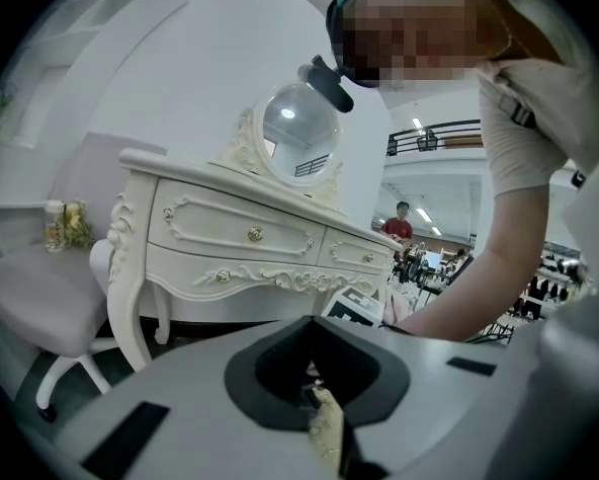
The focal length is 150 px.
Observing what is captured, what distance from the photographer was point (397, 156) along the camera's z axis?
2.689 m

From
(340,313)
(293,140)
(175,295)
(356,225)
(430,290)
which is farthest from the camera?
(430,290)

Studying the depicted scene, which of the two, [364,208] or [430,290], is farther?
[430,290]

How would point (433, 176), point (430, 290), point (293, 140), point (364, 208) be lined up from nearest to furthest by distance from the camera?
point (293, 140), point (364, 208), point (430, 290), point (433, 176)

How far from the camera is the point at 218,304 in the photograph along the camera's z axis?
0.706m

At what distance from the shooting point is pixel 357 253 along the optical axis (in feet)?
1.618

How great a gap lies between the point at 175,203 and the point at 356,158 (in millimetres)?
1076

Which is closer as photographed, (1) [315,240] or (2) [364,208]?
(1) [315,240]

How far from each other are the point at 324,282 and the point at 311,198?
41.1 cm

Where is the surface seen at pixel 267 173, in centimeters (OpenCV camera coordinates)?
(-14.9, -30.7, 66.9)

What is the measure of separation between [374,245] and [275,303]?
2.176 feet

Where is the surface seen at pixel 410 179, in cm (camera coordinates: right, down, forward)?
(240.4, -132.3, 273.4)

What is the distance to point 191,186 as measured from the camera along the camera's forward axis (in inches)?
8.77

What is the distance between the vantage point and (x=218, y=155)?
561 mm

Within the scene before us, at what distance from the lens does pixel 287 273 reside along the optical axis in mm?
379

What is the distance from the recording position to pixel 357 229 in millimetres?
452

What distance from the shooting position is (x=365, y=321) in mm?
151

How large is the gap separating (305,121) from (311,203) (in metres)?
0.513

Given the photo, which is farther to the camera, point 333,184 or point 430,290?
point 430,290

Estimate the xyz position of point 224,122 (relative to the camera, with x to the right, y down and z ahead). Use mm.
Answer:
(-338, -518, 539)

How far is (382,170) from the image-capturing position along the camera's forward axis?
1.158 metres

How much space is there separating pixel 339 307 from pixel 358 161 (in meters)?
1.081

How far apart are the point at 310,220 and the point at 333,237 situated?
0.102 metres
